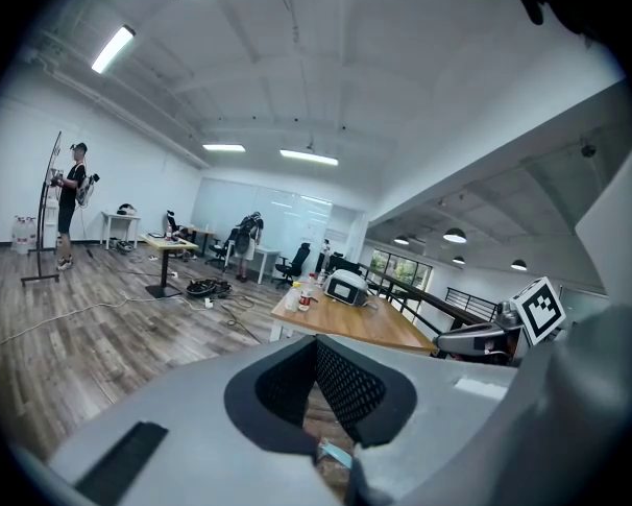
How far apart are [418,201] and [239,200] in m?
4.407

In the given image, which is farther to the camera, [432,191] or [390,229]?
[390,229]

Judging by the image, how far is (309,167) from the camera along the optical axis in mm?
4114

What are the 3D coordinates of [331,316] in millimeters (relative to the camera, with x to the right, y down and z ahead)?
(93, 393, 929)

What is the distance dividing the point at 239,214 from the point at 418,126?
15.088 ft

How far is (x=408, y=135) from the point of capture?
7.481 feet

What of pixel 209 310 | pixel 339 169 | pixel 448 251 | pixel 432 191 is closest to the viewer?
pixel 432 191

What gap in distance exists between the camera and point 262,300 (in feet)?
8.268

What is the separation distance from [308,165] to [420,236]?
5127 mm

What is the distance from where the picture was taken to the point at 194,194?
428.8 centimetres

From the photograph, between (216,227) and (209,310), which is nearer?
(209,310)

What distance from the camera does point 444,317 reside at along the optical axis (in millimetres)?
4891

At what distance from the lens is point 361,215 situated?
423.2 cm

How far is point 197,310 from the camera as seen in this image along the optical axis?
1.622 m

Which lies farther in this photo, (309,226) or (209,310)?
(309,226)

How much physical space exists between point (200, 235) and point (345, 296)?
4738mm

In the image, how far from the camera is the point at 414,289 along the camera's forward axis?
59.40 inches

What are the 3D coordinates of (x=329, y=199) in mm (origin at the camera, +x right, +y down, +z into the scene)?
(349, -1432, 4117)

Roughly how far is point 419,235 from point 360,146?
4543mm

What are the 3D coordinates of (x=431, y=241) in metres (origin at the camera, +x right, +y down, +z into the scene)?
(4.796, -0.492, 5.730)

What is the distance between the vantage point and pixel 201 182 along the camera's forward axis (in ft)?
14.183

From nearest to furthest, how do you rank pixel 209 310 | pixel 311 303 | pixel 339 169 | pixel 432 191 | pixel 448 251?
pixel 311 303 < pixel 432 191 < pixel 209 310 < pixel 339 169 < pixel 448 251

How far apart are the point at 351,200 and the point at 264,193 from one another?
2.443 meters
